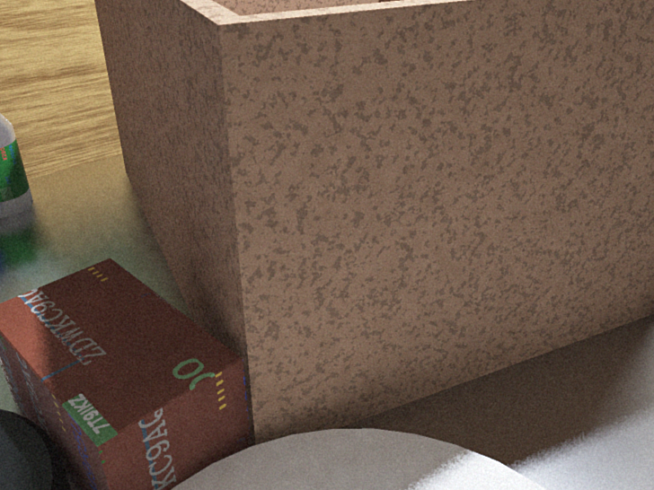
[INFO] the box at column 120, row 383–the point at column 652, row 67 distance: 303 millimeters
[INFO] the point at column 652, row 67 distance from lens: 317 millimeters
[INFO] the box at column 120, row 383 depth estimate: 282 millimeters
[INFO] measured depth of the point at column 281, row 142: 246 millimeters
[INFO] true distance the point at column 483, row 51 to the point at column 39, row 240: 408 millimeters
[INFO] the point at column 483, row 51 vs the point at column 39, row 240 farther: The point at column 39, row 240
[INFO] camera depth of the point at column 236, row 36: 219 millimeters
[INFO] the point at column 282, row 336 z-depth: 295 millimeters
